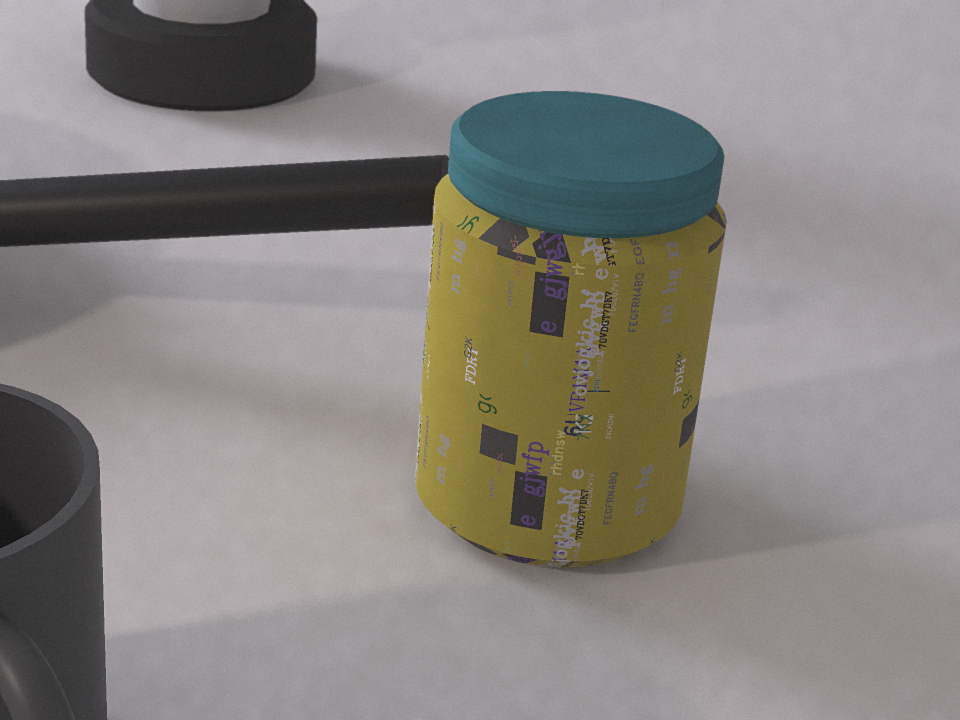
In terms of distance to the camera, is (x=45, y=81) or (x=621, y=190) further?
(x=45, y=81)

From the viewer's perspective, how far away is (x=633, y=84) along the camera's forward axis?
0.85 meters

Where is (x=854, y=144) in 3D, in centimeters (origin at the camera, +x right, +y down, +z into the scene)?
(17.5, -10.1, 80.0)

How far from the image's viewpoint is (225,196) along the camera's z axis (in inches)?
21.17

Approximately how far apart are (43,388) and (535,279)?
18.9cm

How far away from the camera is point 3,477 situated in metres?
0.38

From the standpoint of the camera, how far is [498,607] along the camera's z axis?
0.45 metres

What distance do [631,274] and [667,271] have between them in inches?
0.41

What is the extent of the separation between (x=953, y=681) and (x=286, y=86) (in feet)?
1.49

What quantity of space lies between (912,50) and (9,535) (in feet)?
2.25

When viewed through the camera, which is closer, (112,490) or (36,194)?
(112,490)

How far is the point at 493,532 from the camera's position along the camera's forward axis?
0.46 m

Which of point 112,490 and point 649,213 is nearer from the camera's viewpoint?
point 649,213

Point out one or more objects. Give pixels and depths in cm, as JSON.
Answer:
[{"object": "jar", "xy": [567, 324], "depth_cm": 43.0}]

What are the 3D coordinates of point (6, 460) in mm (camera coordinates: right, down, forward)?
(-105, 22, 381)

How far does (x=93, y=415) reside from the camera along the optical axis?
0.53 metres

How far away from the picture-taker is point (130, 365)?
555 mm

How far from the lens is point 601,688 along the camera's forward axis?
425 millimetres
